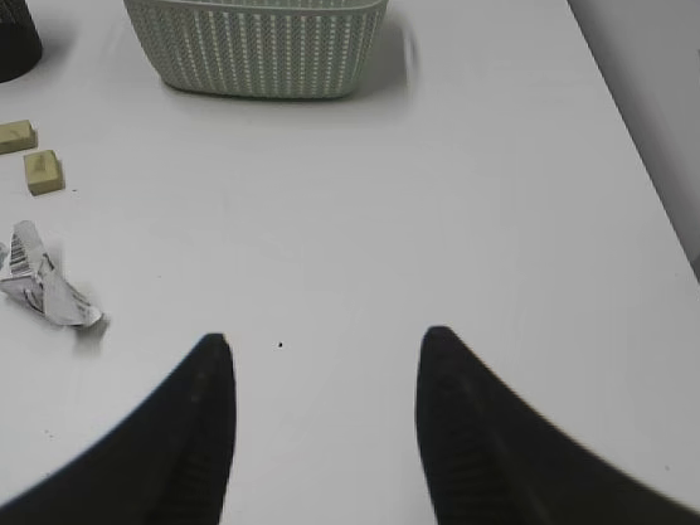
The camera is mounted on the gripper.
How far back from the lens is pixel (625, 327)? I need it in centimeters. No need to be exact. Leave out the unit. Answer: 39
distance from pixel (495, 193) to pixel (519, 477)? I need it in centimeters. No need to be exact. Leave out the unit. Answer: 40
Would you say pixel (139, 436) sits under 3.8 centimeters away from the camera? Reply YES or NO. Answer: NO
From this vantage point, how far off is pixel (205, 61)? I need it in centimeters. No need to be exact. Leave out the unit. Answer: 47
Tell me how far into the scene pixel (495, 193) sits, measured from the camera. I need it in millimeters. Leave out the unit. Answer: 456
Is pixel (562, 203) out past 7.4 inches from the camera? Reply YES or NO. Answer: YES
